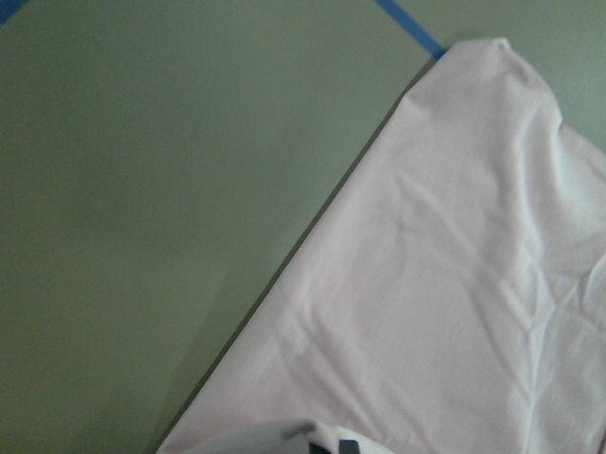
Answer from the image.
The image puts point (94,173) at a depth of 238 mm.
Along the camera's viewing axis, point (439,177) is 276 mm out.
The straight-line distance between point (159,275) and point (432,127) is 186 mm.
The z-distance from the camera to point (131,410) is 234 mm.
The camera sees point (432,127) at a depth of 276 mm.
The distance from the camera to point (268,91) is 260 mm.
